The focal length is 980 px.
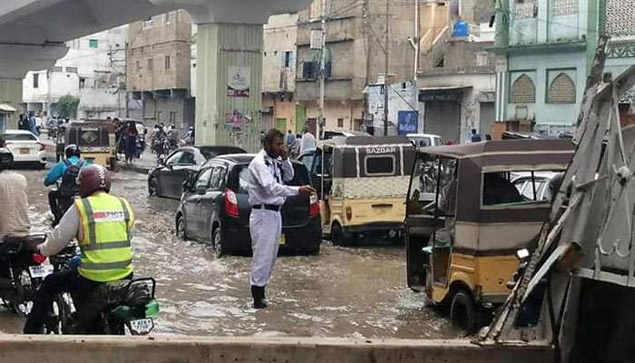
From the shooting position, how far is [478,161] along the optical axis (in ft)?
29.4

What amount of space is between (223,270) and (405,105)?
97.3 ft

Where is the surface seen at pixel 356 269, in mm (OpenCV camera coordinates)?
(550, 1232, 13633)

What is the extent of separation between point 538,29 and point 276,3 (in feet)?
35.4

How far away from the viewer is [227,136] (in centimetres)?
2600

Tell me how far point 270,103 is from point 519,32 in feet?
74.2

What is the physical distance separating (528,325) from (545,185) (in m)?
4.56

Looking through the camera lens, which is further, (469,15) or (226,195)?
(469,15)

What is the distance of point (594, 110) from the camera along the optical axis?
5375 mm

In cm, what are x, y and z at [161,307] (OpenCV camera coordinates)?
(-170, 137, 1071)

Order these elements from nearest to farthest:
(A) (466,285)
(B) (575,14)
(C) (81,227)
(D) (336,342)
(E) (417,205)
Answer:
(D) (336,342) < (C) (81,227) < (A) (466,285) < (E) (417,205) < (B) (575,14)

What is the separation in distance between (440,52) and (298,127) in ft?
34.0

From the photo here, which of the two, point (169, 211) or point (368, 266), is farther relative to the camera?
point (169, 211)

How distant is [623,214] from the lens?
499 centimetres

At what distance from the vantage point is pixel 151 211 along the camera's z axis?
21.3 metres

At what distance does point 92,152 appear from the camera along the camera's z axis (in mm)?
32094

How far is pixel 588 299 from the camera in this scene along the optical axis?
545 cm

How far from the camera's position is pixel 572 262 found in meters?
5.26

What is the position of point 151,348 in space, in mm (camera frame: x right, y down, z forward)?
(-942, 947, 5539)

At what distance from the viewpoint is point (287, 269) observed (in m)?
13.5

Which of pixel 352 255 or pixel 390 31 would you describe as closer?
pixel 352 255

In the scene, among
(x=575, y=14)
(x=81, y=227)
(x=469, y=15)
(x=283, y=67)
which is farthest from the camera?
(x=283, y=67)

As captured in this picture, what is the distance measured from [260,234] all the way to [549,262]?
16.9 ft
